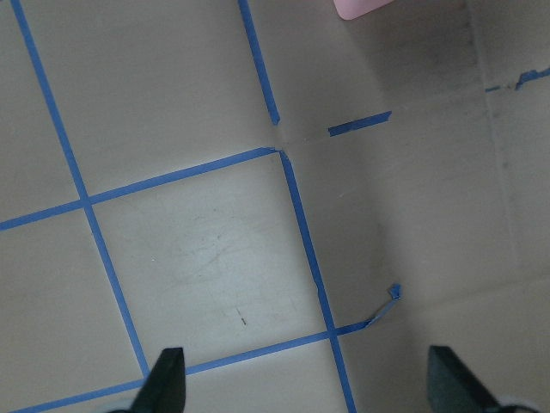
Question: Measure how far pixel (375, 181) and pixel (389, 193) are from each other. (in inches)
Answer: 0.8 inches

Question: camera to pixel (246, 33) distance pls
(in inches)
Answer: 17.3 inches

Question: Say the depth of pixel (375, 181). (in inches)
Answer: 18.4 inches

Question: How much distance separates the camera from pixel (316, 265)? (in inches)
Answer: 19.0 inches

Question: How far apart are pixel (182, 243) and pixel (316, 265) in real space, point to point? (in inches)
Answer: 6.5 inches

